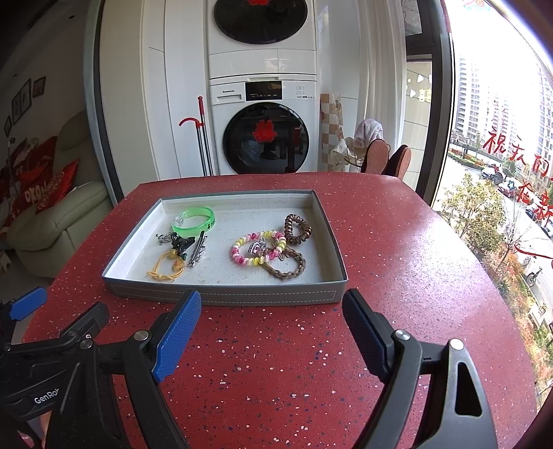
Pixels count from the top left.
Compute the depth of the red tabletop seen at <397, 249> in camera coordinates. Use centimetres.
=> 28.3 cm
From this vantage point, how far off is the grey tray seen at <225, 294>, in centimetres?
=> 20.4 cm
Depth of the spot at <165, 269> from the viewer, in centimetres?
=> 26.3 cm
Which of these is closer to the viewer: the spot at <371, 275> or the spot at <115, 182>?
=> the spot at <371, 275>
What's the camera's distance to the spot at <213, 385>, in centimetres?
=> 14.8 cm
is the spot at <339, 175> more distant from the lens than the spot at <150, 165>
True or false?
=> false
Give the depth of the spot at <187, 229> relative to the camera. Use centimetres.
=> 30.9 cm
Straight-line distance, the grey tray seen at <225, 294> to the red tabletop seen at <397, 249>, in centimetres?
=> 25.5 cm
